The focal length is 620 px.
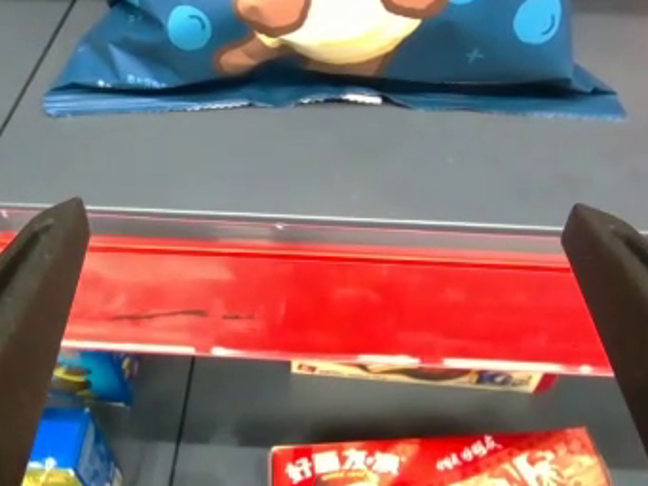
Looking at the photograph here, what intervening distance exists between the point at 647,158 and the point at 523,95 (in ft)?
0.160

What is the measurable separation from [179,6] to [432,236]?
111mm

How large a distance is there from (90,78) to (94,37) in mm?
15

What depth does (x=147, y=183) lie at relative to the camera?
0.207m

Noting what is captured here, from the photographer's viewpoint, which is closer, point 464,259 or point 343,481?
point 464,259

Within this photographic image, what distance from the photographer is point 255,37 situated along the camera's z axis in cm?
20.7

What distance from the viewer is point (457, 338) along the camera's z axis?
21.0cm

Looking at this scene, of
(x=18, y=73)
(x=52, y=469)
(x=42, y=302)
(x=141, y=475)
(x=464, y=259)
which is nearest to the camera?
(x=42, y=302)

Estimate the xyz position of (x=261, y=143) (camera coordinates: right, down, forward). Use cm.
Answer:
(-2.3, -3.6, 22.2)

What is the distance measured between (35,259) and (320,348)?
0.127 metres

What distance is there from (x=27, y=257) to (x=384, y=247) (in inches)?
4.77

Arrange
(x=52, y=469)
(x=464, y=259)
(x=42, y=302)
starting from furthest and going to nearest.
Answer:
1. (x=52, y=469)
2. (x=464, y=259)
3. (x=42, y=302)

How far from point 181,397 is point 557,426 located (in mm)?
331

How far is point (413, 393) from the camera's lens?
22.29 inches

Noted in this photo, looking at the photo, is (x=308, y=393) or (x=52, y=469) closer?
(x=52, y=469)

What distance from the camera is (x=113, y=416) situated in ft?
1.767

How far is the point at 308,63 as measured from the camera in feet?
0.730

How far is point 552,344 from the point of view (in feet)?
0.689

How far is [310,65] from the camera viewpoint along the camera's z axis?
0.224 meters

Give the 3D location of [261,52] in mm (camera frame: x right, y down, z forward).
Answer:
(-22, -66, 214)

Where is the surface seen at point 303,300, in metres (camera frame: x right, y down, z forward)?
(-0.007, 0.019, 0.203)

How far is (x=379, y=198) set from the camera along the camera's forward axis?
20.5 cm

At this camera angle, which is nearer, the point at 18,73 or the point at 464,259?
the point at 464,259
